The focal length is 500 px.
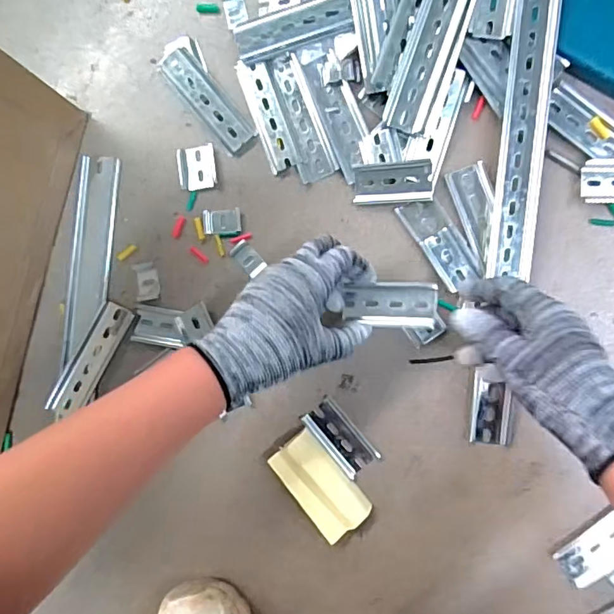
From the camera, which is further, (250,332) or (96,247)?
(96,247)

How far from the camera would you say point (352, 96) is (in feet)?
1.49

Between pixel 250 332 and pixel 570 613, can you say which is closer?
pixel 250 332

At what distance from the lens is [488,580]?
451 millimetres

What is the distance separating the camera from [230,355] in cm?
33.9

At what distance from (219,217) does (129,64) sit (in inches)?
6.92

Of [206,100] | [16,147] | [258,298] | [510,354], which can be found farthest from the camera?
[206,100]

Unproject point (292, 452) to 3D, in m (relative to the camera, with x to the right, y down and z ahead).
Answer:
(-0.013, 0.130, 0.446)

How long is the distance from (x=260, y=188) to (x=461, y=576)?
0.40m

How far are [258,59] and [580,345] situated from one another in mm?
364

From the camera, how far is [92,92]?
1.596 feet

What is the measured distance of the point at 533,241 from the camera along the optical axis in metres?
0.42

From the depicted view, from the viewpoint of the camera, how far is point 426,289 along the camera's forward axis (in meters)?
0.41

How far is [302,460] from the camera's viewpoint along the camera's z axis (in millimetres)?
446

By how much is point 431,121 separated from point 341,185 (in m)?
0.10

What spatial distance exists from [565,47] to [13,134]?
0.46 metres

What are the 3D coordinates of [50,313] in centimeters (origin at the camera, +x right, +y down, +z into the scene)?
(-26.1, 0.7, 50.5)

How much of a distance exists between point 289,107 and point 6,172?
0.815 ft

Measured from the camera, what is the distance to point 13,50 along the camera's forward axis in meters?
0.47

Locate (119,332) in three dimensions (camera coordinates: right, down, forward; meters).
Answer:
(-0.181, 0.025, 0.483)

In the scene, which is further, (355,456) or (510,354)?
(355,456)

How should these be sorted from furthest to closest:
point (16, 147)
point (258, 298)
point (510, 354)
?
point (16, 147), point (258, 298), point (510, 354)

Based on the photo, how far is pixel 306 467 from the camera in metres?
0.45
